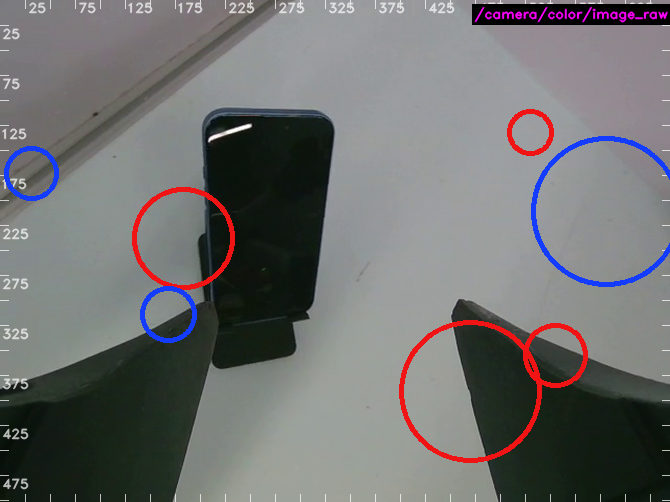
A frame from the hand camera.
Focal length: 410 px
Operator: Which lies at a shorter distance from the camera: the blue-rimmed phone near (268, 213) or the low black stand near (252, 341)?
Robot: The blue-rimmed phone.
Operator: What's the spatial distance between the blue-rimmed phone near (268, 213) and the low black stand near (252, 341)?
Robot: 13.9 cm.
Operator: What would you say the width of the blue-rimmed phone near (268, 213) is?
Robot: 7.1 cm.
